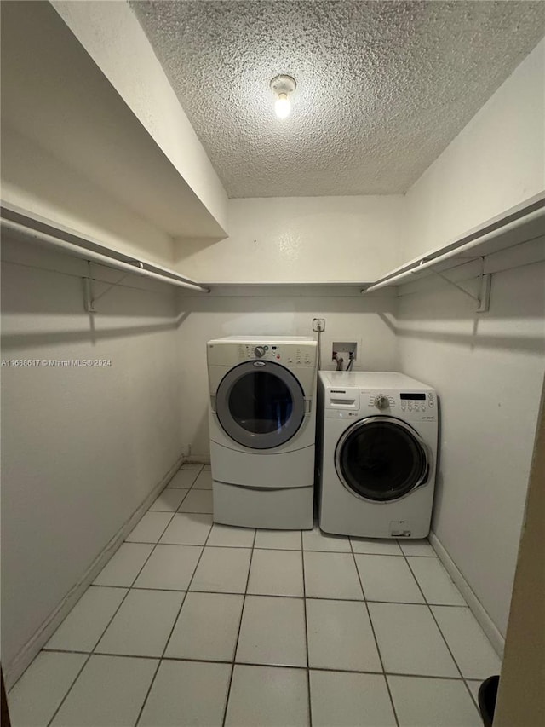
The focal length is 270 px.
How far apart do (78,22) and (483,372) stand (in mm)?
1774

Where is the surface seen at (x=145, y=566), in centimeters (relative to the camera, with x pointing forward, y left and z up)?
(144, 68, -108)

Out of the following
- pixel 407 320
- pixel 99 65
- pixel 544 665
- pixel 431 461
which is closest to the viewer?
pixel 544 665

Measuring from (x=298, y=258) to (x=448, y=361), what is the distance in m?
1.36

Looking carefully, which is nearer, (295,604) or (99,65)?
(99,65)

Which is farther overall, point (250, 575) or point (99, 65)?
point (250, 575)

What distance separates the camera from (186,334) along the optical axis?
239 cm

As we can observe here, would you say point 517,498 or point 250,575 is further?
point 250,575

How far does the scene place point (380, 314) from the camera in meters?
2.28

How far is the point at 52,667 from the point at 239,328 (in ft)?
6.71

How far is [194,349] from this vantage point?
2393 mm

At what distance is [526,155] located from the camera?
1001 millimetres

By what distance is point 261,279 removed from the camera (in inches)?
88.7

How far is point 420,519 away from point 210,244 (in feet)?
8.10

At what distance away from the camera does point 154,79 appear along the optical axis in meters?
1.03

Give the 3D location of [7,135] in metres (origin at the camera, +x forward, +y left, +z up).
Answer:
(0.91, 0.90, 0.77)

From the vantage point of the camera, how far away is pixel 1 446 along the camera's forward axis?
3.01ft

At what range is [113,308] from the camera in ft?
4.99

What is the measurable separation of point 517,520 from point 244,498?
1315mm

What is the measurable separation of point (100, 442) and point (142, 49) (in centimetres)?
164

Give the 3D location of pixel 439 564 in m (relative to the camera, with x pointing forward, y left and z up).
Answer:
(1.46, -0.91, -1.09)

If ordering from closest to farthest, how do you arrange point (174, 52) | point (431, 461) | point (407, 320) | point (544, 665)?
1. point (544, 665)
2. point (174, 52)
3. point (431, 461)
4. point (407, 320)

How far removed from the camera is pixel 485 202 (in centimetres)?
122
